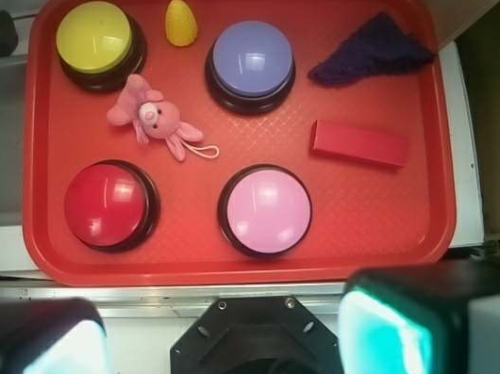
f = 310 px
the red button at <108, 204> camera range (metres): 0.267
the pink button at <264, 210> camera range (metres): 0.273
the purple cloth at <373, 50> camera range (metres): 0.300
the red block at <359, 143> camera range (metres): 0.296
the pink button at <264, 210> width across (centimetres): 8.3
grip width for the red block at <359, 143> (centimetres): 3.3
